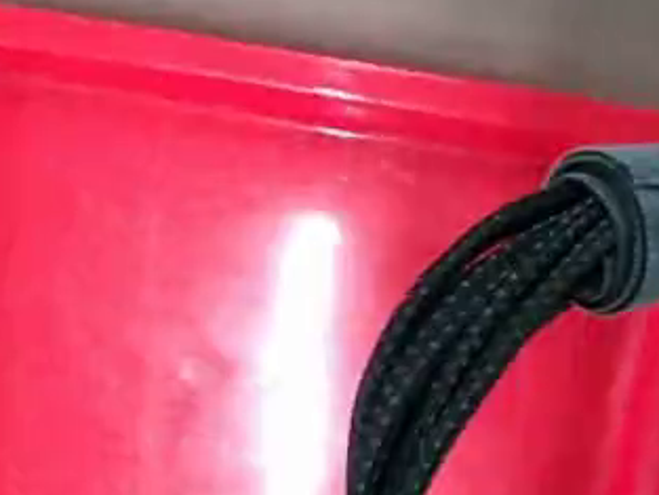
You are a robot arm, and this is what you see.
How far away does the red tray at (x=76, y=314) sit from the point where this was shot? 35 centimeters
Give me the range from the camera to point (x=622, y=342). 32 centimeters
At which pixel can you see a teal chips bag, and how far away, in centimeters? no teal chips bag visible
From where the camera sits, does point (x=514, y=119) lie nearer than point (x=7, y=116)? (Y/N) Y
